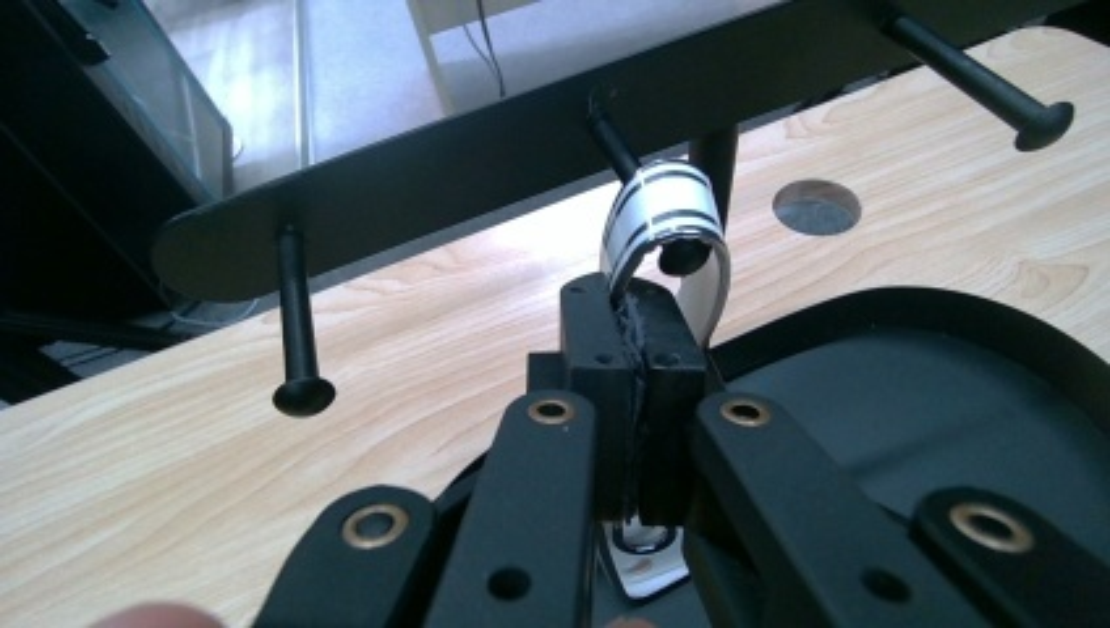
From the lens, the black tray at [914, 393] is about 25.5 centimeters away.
